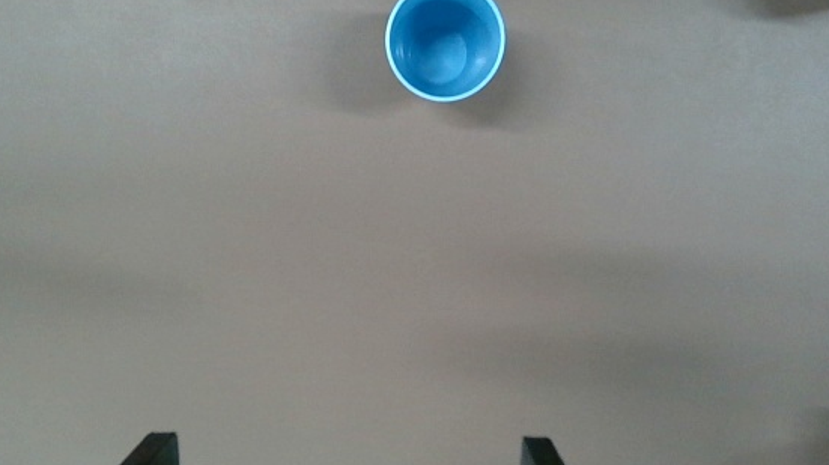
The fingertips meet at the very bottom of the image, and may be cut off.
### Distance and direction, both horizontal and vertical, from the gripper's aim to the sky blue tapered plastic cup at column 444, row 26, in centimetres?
5.5cm right / 19.3cm up

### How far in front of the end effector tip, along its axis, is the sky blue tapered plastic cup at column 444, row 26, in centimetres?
32.5cm

